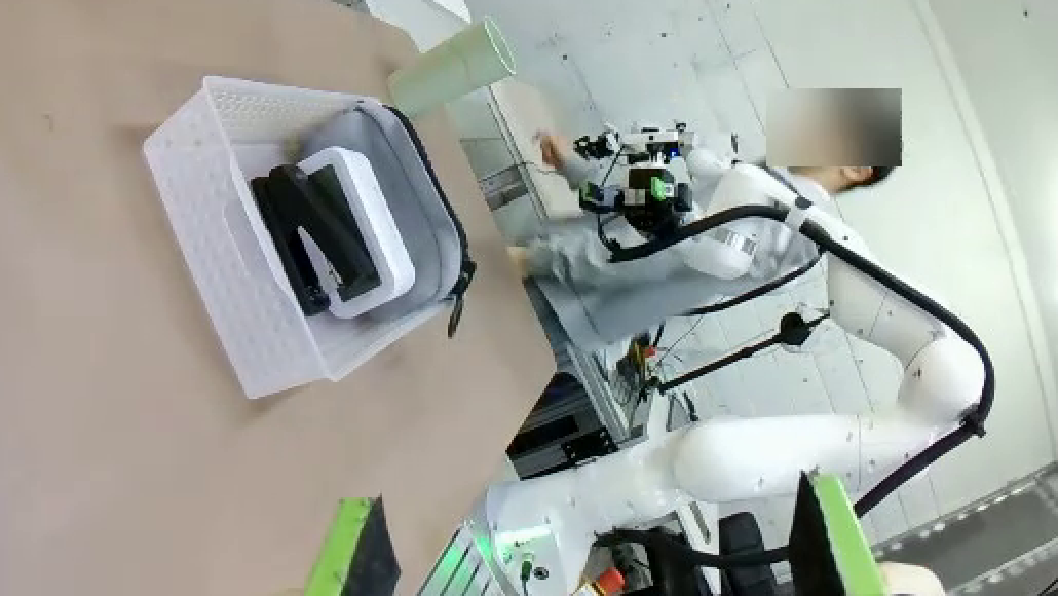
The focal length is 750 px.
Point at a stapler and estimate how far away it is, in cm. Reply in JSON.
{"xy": [319, 241], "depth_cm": 56.7}
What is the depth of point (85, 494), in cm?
32.2
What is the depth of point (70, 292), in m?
0.361
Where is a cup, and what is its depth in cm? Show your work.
Position in the image: (457, 64)
Endpoints: (435, 47), (459, 97)
Apparent size = √((459 − 435)² + (97 − 47)²) = 55 px
Physical size ≈ 7.4 cm
Distance = focal length × physical size ÷ apparent size = 750 × 7.4 ÷ 55 = 100.9 cm
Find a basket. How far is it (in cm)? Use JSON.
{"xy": [233, 315], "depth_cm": 46.6}
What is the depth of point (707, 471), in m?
0.923
